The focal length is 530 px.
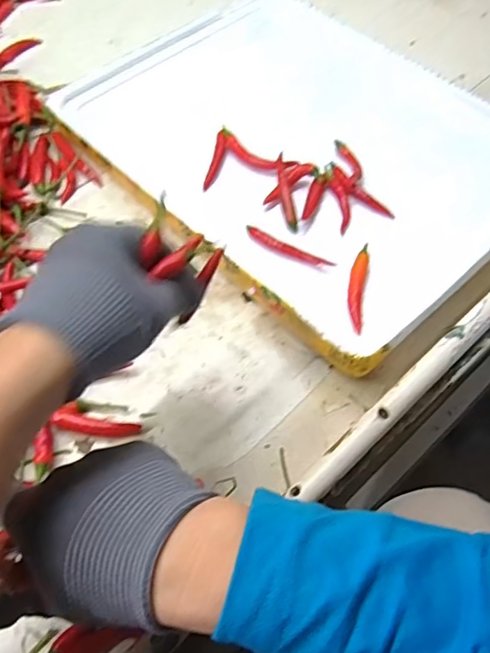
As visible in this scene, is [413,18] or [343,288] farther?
[413,18]

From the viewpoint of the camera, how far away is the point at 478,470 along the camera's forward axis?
1.091 metres

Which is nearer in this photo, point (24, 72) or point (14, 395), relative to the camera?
point (14, 395)

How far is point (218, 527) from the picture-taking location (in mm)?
226

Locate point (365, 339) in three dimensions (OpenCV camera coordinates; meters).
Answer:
(0.086, 0.010, 0.377)

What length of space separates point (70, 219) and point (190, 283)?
0.741 ft

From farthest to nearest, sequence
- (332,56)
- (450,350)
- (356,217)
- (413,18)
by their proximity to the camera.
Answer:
1. (413,18)
2. (332,56)
3. (356,217)
4. (450,350)

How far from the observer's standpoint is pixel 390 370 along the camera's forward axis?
40.3 centimetres

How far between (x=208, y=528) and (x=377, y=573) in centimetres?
7.5

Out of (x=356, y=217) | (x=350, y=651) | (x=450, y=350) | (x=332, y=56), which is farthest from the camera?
(x=332, y=56)

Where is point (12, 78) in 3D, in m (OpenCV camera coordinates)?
(-0.232, -0.248, 0.576)

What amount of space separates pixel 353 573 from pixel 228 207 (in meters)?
0.329

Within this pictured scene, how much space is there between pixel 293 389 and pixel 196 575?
194 mm

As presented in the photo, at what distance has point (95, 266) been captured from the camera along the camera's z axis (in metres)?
0.261

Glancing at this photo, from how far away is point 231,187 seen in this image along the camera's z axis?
0.478 m

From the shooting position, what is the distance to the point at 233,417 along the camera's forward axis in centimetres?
38.7

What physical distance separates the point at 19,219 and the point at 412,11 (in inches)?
20.17

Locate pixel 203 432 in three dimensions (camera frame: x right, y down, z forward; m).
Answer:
(-0.029, 0.077, 0.382)

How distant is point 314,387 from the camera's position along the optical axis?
1.294 feet

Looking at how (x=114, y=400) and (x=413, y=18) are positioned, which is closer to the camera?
(x=114, y=400)

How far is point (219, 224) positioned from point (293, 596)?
31.6 centimetres

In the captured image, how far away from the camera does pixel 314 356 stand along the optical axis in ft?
1.337

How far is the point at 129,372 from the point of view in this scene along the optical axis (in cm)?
41.1
